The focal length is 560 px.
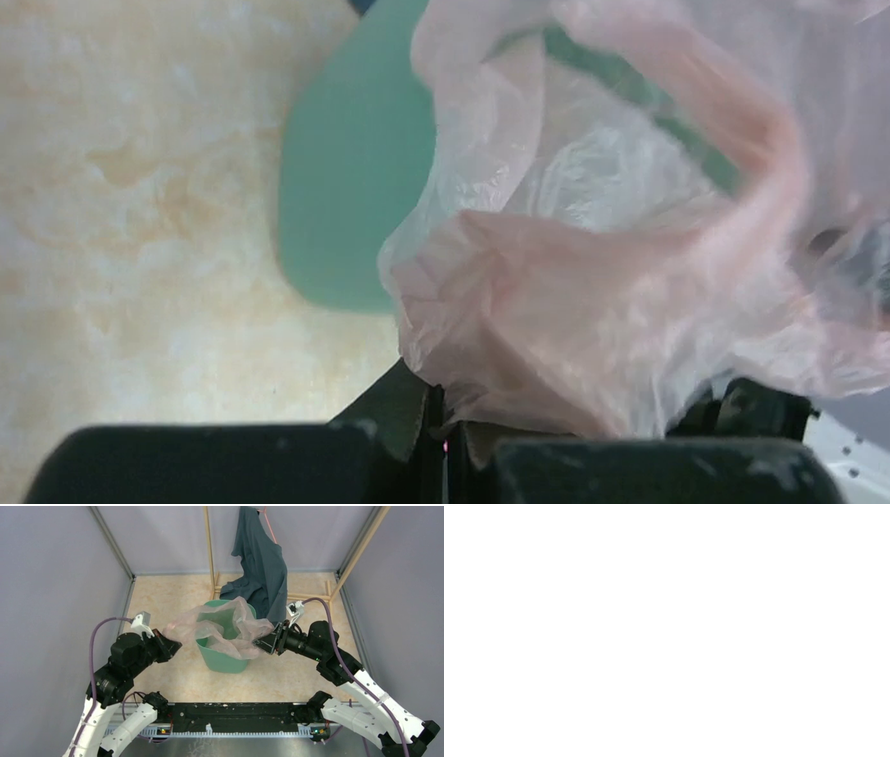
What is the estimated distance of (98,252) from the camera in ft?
1.145

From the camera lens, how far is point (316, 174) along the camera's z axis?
365 millimetres

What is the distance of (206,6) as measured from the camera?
40.6cm

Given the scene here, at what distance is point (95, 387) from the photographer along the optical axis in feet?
1.117

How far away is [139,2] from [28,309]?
218 millimetres

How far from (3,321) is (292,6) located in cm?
30.1

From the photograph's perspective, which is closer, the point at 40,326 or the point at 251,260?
the point at 40,326

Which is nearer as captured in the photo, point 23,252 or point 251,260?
point 23,252

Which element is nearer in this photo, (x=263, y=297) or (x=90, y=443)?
(x=90, y=443)

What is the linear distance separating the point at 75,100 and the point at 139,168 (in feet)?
0.183

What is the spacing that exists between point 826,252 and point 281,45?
0.395 m

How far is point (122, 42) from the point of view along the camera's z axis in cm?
37.1

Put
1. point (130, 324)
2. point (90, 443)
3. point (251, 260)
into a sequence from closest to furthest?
point (90, 443), point (130, 324), point (251, 260)

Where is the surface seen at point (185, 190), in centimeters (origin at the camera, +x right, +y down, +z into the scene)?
(-18.0, -4.3, 38.3)

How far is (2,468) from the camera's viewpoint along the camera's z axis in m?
0.031

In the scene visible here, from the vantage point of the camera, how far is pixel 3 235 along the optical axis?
32.3 cm

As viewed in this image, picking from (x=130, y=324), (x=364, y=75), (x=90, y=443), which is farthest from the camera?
(x=130, y=324)

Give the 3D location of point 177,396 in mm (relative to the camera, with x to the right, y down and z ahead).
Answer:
(-177, 96, 366)

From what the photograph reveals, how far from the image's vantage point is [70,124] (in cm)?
34.9

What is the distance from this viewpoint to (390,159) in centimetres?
29.9

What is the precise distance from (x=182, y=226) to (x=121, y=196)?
4.1 centimetres

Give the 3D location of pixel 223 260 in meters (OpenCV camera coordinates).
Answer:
(-0.157, 0.005, 0.393)

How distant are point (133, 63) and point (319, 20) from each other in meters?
0.152
